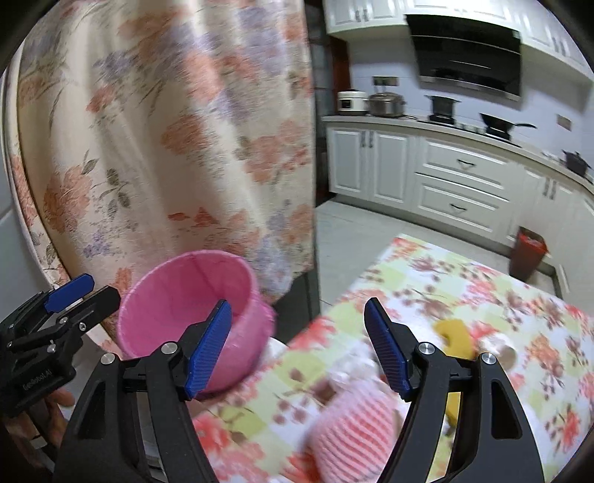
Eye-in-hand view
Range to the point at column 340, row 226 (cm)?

173 cm

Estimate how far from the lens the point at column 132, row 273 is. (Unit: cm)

33 cm

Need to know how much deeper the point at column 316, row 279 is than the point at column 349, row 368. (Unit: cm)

63 cm

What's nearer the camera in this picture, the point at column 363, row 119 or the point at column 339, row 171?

The point at column 363, row 119

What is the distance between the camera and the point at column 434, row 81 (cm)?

128 cm

